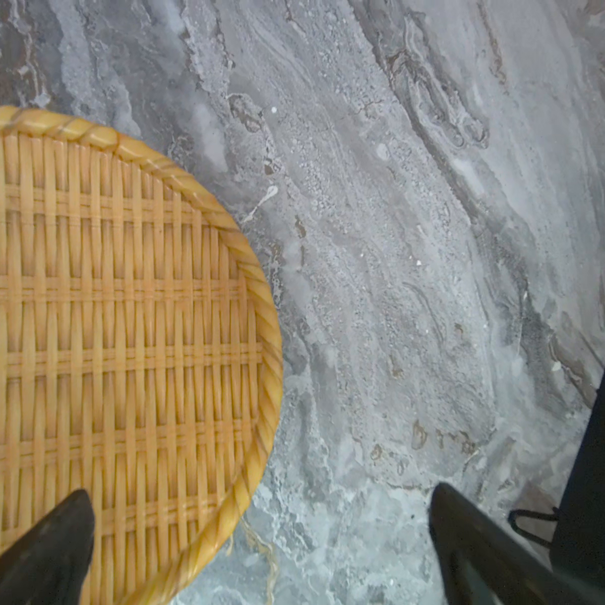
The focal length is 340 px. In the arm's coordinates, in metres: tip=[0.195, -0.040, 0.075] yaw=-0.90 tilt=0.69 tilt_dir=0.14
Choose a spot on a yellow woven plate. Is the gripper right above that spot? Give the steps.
Yellow woven plate: pixel (21, 325)
Spot straight below the gripper: (207, 456)
Error right in the picture ~ -0.070 m
Error up in the picture ~ 0.050 m
Picture right, in the arm's axes = (cos(yaw), sin(yaw)) = (cos(-0.90), sin(-0.90)) = (0.622, -0.783)
Picture up, in the arm's axes = (-sin(yaw), cos(yaw)) = (0.783, 0.622)
Move = error right * picture right + error up * picture up = -0.070 * (0.622, -0.783) + 0.050 * (0.783, 0.622) = (-0.004, 0.086) m
New position = tip + move = (0.195, -0.040) + (-0.004, 0.086) = (0.191, 0.046) m
Distance to move = sqrt((-0.004)**2 + 0.086**2) = 0.086 m
Lined up (within 0.02 m)? 0.086 >= 0.02, so no
